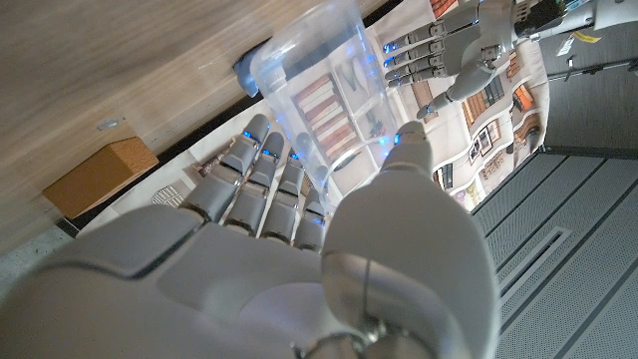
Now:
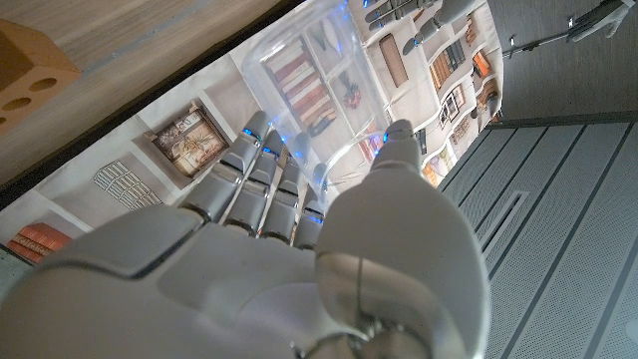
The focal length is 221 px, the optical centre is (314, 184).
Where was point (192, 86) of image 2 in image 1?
[234, 125]
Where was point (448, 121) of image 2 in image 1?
[479, 156]
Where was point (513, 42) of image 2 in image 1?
[572, 63]
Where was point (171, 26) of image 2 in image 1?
[222, 97]
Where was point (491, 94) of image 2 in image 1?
[533, 128]
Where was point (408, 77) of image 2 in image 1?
[438, 114]
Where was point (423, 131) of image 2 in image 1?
[450, 165]
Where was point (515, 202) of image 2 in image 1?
[555, 239]
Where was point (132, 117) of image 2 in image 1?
[184, 151]
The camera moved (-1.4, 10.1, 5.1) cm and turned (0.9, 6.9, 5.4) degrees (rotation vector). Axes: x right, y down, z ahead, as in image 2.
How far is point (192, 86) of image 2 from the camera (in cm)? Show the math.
Match in image 1: (234, 125)
Lens distortion: small, but non-square pixels can throw off triangulation
Depth ≈ 52.7 cm
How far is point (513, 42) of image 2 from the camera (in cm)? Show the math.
Match in image 1: (572, 63)
Lens distortion: small, but non-square pixels can throw off triangulation
Depth ≈ 162.0 cm
